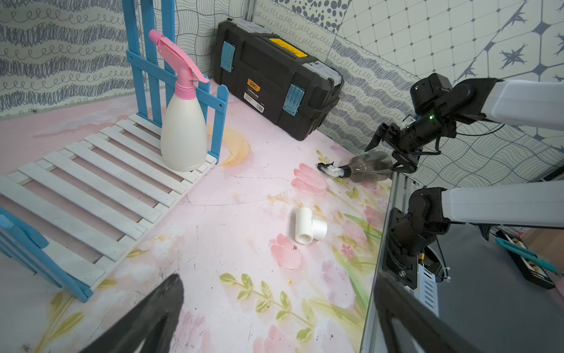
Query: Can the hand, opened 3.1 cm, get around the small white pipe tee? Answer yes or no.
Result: No.
